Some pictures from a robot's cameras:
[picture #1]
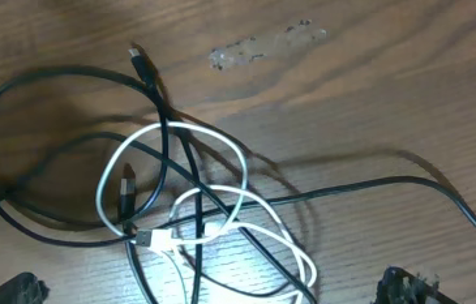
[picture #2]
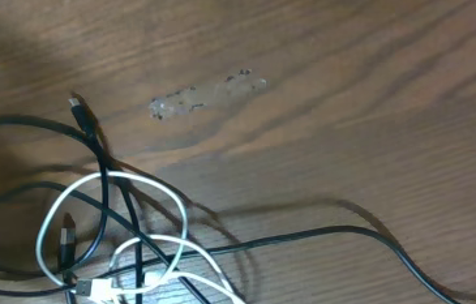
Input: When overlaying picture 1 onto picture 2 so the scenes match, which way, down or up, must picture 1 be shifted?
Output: down
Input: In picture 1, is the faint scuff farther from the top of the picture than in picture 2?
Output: no
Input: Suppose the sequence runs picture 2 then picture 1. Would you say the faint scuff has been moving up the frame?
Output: yes
